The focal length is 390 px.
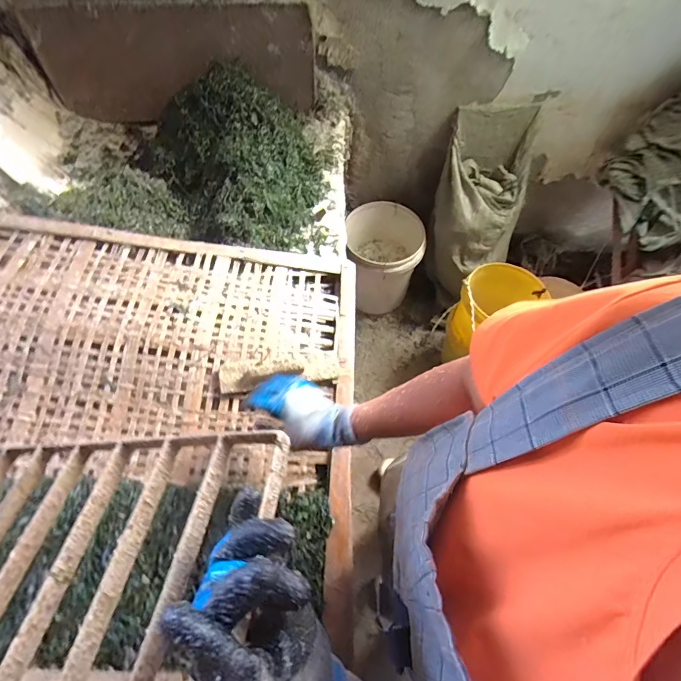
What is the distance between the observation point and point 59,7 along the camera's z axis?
987 mm

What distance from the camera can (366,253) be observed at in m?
1.691

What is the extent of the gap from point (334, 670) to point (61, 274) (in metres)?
0.823

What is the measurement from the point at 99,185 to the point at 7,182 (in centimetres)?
21.9

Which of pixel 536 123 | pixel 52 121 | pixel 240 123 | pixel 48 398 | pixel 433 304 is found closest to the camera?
pixel 48 398

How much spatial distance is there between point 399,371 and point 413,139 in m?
0.863

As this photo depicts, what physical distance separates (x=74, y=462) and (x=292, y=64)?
1.126 meters

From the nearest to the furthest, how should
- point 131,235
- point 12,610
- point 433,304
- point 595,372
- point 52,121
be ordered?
point 595,372
point 12,610
point 131,235
point 52,121
point 433,304

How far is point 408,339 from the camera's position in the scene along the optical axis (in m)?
1.625

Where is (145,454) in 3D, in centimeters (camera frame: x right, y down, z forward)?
(-33.0, 19.2, 65.7)

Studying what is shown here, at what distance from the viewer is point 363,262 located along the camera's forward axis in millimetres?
1378

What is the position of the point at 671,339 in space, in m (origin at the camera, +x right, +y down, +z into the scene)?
(0.156, -0.001, 0.182)

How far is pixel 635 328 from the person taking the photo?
0.636 ft

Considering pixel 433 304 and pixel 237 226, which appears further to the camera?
pixel 433 304

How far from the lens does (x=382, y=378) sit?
1.592 metres

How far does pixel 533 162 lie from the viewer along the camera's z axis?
148.7 cm

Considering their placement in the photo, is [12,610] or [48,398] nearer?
[12,610]

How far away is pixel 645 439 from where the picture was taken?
0.176 metres

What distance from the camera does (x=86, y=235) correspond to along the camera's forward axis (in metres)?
0.807

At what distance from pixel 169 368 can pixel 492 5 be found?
3.645ft

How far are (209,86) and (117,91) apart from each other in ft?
1.300

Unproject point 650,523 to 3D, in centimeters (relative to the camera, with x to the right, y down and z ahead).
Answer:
(12.9, 7.6, 16.2)

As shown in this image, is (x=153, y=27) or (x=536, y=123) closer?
(x=153, y=27)
